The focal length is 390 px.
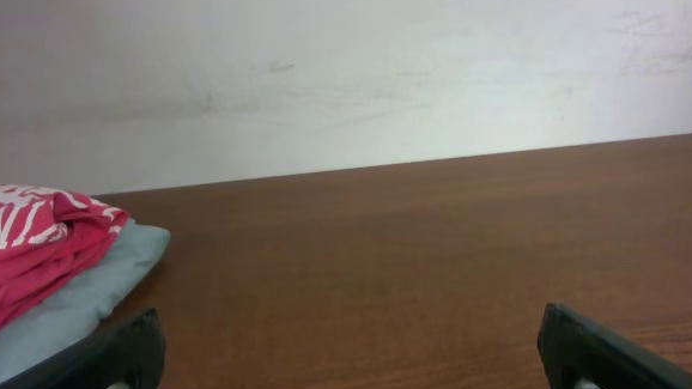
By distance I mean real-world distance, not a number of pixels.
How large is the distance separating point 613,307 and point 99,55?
2.225 ft

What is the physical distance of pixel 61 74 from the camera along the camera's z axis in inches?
21.61

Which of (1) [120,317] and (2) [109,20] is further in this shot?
(2) [109,20]

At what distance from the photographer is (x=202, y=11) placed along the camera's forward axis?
0.53 m

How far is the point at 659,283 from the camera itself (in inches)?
13.89

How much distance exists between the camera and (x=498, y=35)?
1.847 feet

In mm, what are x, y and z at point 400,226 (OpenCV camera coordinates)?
(67, 39, 474)

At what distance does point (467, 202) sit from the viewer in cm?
51.0

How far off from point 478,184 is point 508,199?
53mm

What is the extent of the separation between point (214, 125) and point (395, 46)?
29.6 cm

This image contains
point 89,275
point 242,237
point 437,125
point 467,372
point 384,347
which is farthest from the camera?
point 437,125

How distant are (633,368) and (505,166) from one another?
1.877 ft

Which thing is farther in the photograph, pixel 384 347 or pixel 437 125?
pixel 437 125

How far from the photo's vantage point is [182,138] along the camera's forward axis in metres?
0.60

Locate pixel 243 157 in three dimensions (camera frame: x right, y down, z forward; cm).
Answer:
(-16.2, -5.9, 62.2)

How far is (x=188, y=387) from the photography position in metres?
0.30

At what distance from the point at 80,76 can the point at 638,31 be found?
32.52 inches

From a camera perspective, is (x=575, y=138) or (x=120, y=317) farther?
(x=575, y=138)

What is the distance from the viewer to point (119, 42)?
536 millimetres

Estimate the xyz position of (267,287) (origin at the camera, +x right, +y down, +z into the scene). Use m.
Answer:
(-0.079, 0.094, 0.396)

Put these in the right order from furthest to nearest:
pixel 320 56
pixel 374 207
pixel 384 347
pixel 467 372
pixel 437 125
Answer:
pixel 437 125 > pixel 320 56 > pixel 374 207 > pixel 384 347 > pixel 467 372

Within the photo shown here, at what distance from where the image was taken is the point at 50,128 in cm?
58.2

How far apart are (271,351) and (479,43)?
19.73 inches
